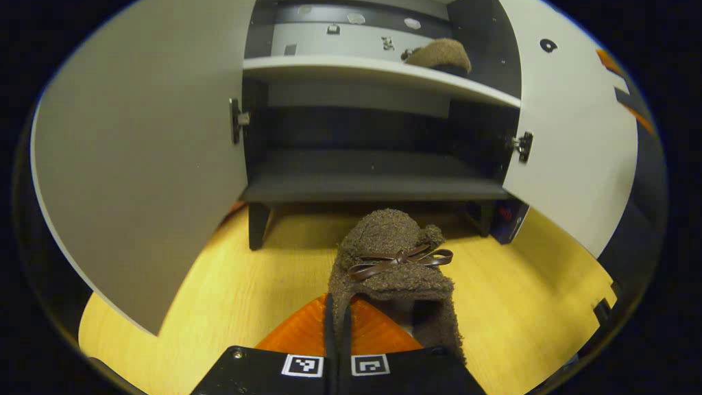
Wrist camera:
Depth estimate for the spot at pixel 421,171, please. Tell me briefly. Answer: 38.9 centimetres or so.
Depth check: which is nearer the camera, the spot at pixel 483,152 or the spot at pixel 180,81? Answer in a sentence. Answer: The spot at pixel 180,81 is nearer the lens.
Estimate the distance that separates the spot at pixel 524,174 and the spot at pixel 421,171. Tell me briefly. Answer: Roughly 19.6 centimetres.
ok so the spot at pixel 509,158 and the spot at pixel 212,179, which one is further away from the camera in this shot
Answer in a sentence. Answer: The spot at pixel 509,158 is deeper.
which of the spot at pixel 232,171 and the spot at pixel 524,174 does the camera see from farther away
Answer in a sentence. Answer: The spot at pixel 524,174 is deeper.
